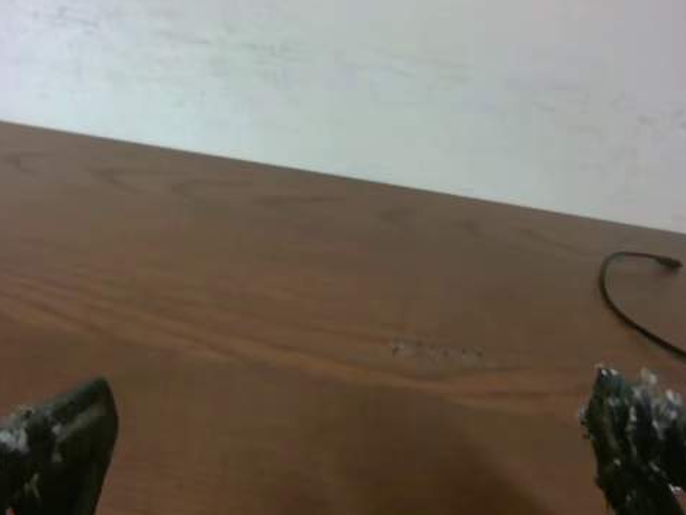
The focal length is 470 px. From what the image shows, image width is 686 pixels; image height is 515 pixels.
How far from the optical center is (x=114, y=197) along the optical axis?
496 millimetres

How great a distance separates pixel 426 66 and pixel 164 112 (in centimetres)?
32.9

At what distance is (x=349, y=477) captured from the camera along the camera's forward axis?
0.264m

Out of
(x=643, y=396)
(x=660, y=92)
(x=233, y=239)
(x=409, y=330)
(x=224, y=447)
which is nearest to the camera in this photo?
(x=643, y=396)

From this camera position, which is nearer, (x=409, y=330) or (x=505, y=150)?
(x=409, y=330)

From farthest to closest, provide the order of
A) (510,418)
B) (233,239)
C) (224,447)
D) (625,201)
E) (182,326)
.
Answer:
(625,201) > (233,239) > (182,326) > (510,418) > (224,447)

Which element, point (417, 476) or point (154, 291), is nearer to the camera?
point (417, 476)

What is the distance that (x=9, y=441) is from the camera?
0.228 ft

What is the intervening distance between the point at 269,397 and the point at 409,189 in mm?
371

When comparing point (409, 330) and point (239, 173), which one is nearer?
point (409, 330)

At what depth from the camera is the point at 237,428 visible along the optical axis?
0.926 feet

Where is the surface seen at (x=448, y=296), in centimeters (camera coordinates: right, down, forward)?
(9.4, 3.4, 42.1)

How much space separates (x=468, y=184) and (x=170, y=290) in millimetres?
386

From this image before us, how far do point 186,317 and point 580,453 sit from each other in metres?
0.286

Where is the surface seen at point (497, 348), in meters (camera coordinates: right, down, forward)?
(0.122, 0.071, 0.371)

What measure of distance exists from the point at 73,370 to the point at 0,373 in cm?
4.2

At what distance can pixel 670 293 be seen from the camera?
1.550 ft

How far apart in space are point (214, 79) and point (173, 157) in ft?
0.363

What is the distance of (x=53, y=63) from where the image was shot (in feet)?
1.912

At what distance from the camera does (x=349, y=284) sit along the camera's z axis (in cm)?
41.8

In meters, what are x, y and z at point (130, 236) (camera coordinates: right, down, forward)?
(-0.199, -0.020, 0.439)

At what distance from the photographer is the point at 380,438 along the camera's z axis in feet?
0.947

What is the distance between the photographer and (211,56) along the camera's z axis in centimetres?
55.5
